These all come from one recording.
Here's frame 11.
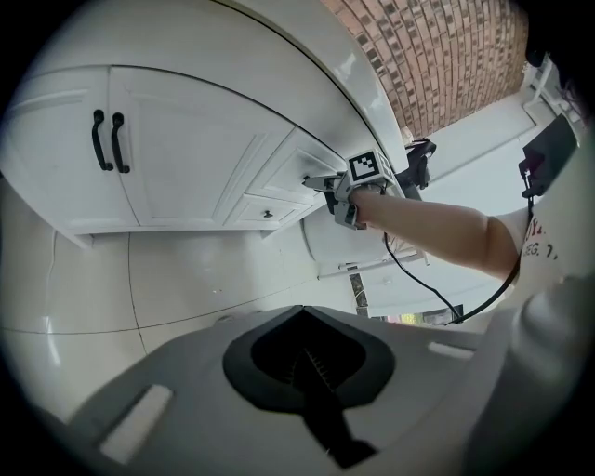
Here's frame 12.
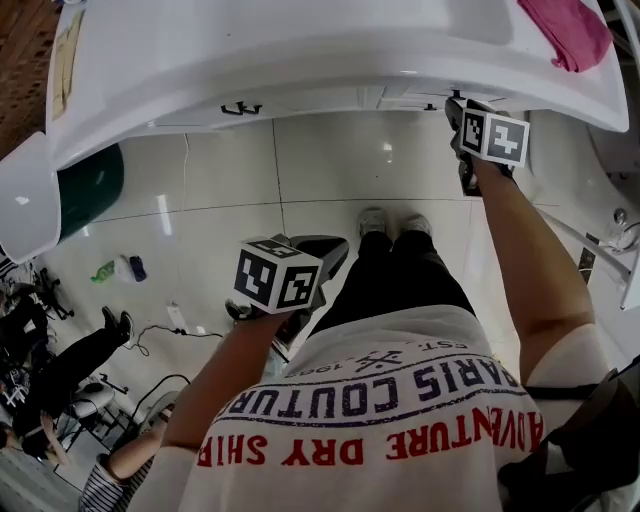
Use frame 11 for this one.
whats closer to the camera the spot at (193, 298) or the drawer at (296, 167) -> drawer at (296, 167)
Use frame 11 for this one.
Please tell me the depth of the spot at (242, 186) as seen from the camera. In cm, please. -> 33.4
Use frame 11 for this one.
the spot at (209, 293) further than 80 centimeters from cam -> Nope.
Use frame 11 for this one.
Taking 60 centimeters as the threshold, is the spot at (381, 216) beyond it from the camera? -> Nope.
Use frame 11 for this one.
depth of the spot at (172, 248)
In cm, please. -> 46.5
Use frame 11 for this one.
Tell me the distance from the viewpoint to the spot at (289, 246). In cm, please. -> 95.2
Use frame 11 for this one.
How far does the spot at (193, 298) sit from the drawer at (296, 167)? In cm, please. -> 62.8
